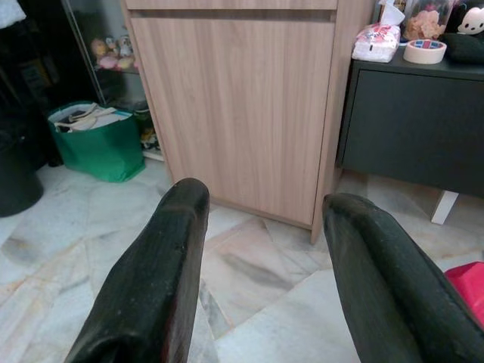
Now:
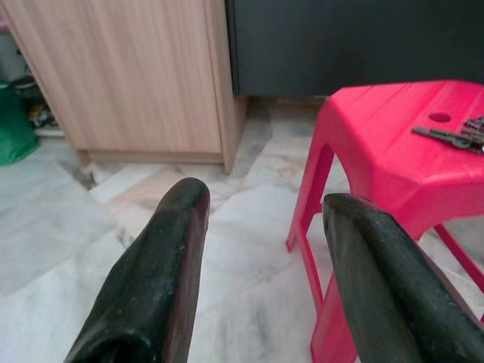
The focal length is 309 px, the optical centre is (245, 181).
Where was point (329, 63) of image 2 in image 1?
[453, 158]
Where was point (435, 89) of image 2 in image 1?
out of view
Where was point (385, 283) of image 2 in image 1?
on the gripper
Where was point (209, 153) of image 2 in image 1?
[298, 221]
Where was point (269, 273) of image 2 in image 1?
out of view
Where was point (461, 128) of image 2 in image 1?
out of view
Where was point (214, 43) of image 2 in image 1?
[328, 132]
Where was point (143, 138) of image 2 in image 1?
[237, 193]
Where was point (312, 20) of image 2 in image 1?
[444, 115]
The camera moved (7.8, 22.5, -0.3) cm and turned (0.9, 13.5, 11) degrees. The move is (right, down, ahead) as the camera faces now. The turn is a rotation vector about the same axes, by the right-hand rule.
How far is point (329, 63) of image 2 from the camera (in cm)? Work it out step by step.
In image 1: (453, 158)
Lens distortion: small
Corrected for the turn = (453, 158) rotated by (-0.9, -13.5, -11) degrees = (354, 137)
Disparity in y = 137 - 63 = 74 px
Pixels from centre = 137 - 181 = -44 px
Depth = (focal length * move down - pixels from centre * move ahead) / disparity = (309 * 22.5 - (-44) * (-0.3)) / 74 = (6952.5 - 13.2) / 74 = 6939.3 / 74 = 93.8 cm
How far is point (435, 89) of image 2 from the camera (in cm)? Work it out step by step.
In image 1: out of view, so can't triangulate
Estimated depth ≈ 48.9 cm
